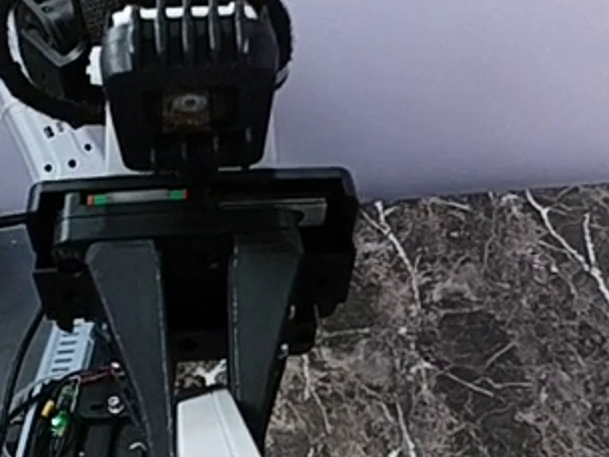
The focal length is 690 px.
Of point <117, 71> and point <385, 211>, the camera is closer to point <117, 71>.
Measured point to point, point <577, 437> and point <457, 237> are 25 cm apart.
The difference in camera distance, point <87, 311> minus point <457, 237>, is -46 cm.
